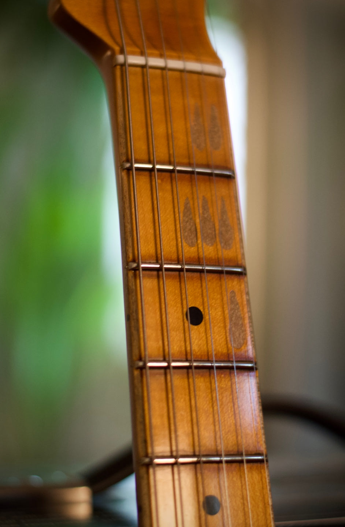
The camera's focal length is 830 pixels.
Query: Tell me the distance from the viewpoint to the teardrop-shaped wear mark seen at (236, 323).
Result: about 28.7 centimeters
Query: How far should the jaws open to grab the teardrop-shaped wear mark seen at (236, 323)?
Result: about 0.4 centimeters
Query: How wide must the gripper open to fit around the fret wire seen at (204, 459)?
Result: about 0.2 centimeters
Query: Estimate the distance from the camera to the fret wire seen at (204, 459).
Result: about 26.4 centimeters
